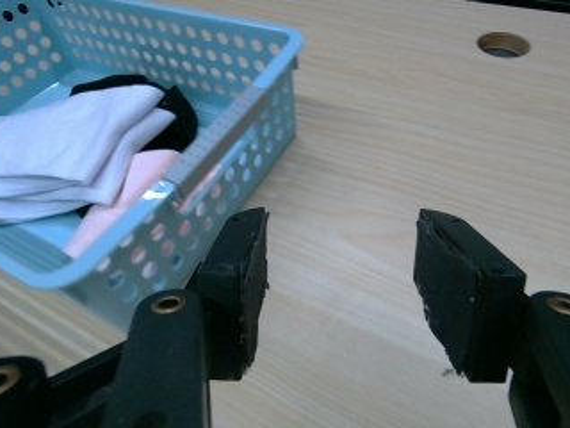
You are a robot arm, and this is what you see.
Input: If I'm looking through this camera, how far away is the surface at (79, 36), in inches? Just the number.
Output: 14.8
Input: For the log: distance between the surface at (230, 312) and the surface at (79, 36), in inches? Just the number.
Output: 15.8
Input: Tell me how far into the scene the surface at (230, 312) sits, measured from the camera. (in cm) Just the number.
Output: 7.3
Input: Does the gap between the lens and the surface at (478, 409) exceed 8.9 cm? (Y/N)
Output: Y
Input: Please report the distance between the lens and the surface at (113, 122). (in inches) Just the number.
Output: 10.8
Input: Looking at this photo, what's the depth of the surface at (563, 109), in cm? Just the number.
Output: 30.2
